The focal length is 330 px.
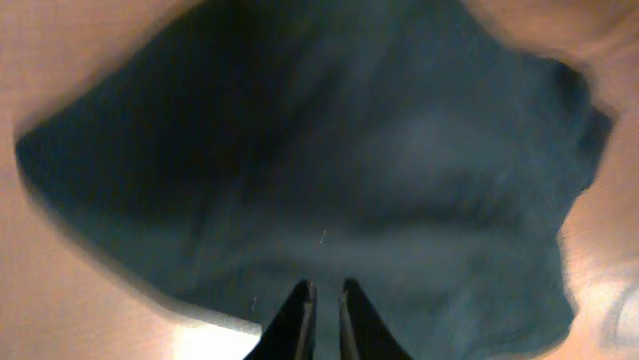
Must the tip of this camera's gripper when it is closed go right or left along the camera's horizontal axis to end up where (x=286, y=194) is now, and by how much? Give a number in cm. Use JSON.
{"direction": "left", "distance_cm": 2.1}

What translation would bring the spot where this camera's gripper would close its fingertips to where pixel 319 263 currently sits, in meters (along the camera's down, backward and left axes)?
(0.016, -0.099, 0.001)

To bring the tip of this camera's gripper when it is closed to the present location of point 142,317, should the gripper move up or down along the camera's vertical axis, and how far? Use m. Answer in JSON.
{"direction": "down", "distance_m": 0.043}

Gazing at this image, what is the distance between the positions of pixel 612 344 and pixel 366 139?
9.95 inches

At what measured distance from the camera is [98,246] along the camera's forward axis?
0.174 metres

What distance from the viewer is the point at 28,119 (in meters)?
0.170

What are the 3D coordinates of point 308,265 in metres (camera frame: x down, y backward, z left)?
(0.051, -0.193, 0.009)

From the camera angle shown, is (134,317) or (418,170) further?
(418,170)

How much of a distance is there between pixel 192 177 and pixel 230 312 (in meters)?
0.080

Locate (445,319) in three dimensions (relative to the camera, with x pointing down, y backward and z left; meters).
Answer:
(0.092, -0.212, -0.081)

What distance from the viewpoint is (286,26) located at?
0.646 ft

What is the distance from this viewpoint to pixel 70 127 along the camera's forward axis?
0.573 ft

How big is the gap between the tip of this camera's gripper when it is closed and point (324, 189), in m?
0.106

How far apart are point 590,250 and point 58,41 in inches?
15.03

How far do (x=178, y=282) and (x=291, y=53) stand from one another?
0.484 feet

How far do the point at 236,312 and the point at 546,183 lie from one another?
0.756 feet

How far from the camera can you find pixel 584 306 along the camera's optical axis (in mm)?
245

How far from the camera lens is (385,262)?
8.02 inches

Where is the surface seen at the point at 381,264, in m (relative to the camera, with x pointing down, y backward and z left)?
(0.053, -0.203, -0.037)

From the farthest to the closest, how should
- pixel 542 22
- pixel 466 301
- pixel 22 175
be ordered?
1. pixel 542 22
2. pixel 466 301
3. pixel 22 175

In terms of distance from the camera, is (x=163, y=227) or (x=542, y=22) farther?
(x=542, y=22)

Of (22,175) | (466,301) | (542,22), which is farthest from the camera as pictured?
(542,22)

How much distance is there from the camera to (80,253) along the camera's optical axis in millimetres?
173

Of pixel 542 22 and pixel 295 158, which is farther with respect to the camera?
pixel 542 22

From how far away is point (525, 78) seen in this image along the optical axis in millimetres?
235

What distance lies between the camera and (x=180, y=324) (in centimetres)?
18.3

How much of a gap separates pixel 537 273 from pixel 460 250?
6.7cm
